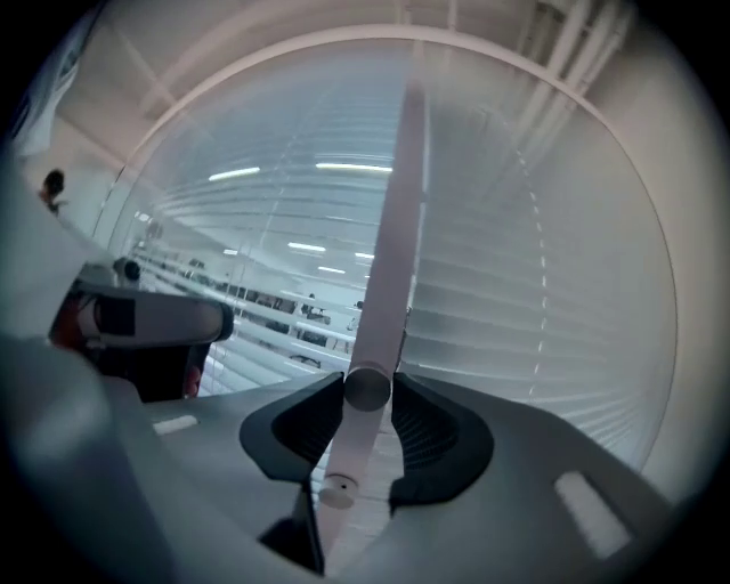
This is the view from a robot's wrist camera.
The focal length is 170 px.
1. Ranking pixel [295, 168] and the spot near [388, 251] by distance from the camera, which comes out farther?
pixel [295, 168]
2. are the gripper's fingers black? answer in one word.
yes
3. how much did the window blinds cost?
i can't tell the price of the blinds from a photo.
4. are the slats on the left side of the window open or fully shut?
they're at least partly open, since the room beyond shows through the gaps.
